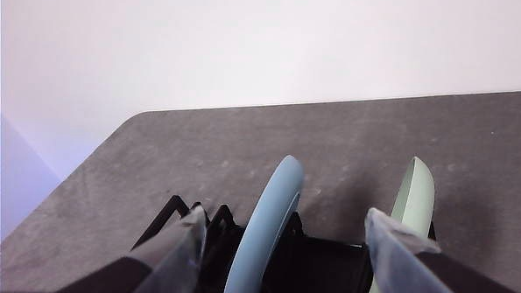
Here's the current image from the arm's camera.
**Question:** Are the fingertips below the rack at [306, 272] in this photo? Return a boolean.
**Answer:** false

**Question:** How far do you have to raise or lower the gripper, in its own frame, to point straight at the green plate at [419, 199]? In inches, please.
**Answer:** down by 3.9 inches

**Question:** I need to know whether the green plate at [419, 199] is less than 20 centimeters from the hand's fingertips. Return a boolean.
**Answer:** false

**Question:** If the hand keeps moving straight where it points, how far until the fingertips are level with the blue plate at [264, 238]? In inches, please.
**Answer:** 8.9 inches

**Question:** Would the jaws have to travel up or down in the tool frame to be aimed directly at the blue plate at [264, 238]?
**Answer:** down

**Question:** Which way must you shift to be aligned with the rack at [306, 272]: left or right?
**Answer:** right

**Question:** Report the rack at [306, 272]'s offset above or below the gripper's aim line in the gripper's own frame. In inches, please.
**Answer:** down by 11.1 inches

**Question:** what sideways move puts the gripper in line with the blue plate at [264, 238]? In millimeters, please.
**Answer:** left by 23 millimeters

